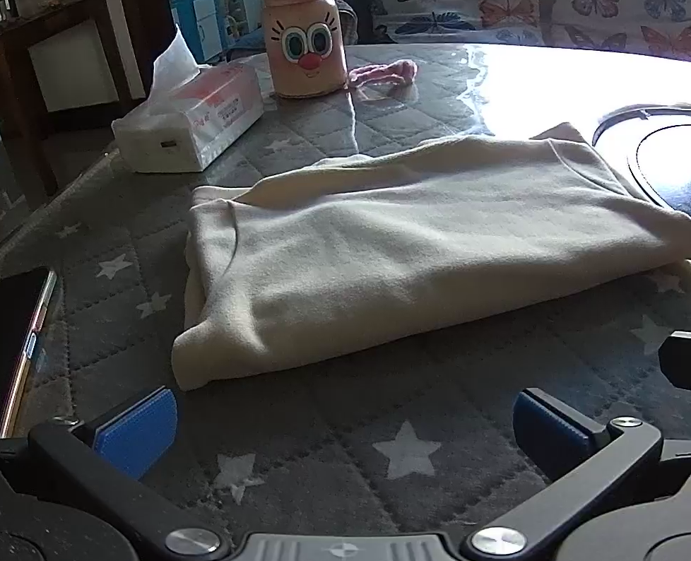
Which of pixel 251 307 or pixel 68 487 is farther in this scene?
pixel 251 307

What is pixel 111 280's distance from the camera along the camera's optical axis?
0.309m

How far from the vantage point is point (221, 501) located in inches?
7.30

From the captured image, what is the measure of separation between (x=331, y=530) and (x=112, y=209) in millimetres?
313

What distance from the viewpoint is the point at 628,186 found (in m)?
0.307

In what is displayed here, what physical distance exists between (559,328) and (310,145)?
0.270m

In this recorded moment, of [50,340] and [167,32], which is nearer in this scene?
[50,340]

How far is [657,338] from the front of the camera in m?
0.216

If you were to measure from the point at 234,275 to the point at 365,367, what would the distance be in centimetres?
7.6

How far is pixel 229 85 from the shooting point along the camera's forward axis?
433 mm

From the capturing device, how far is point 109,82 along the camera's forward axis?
250.3 centimetres

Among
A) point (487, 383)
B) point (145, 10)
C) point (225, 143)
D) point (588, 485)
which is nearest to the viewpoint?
point (588, 485)

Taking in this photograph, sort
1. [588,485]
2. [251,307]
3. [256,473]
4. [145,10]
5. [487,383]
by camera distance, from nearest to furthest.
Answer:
[588,485] < [256,473] < [487,383] < [251,307] < [145,10]

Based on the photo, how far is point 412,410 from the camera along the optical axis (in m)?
0.210

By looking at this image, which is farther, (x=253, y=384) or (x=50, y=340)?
(x=50, y=340)

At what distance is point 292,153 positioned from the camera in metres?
0.415

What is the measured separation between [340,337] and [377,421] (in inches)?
1.58

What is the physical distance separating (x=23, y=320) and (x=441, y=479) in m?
0.248

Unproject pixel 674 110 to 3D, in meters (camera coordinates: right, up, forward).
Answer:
(0.326, 0.166, 0.427)

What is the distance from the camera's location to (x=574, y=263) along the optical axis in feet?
0.757

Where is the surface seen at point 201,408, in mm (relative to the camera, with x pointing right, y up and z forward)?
(-64, -57, 222)

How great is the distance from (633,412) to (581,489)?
145 millimetres

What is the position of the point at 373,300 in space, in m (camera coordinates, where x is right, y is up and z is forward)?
(0.012, -0.009, 0.229)
